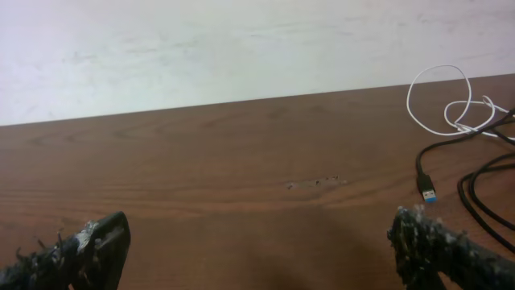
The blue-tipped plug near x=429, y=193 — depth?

0.311 m

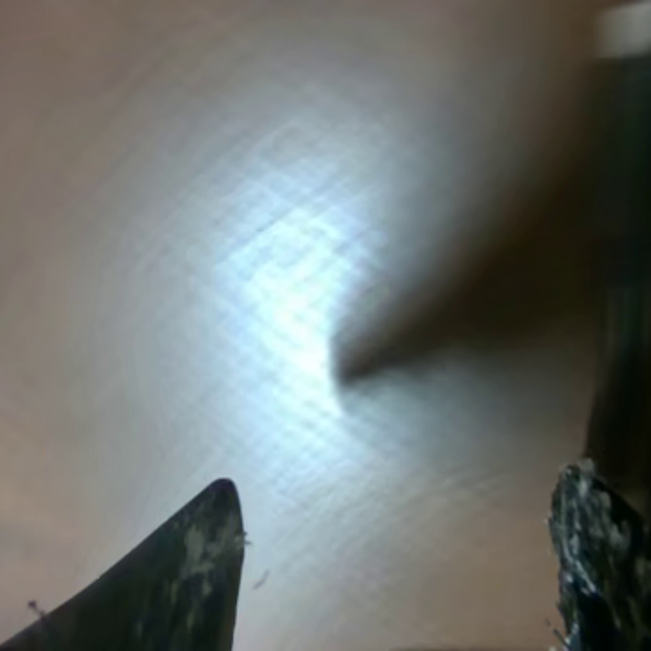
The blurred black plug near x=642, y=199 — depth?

0.082 m

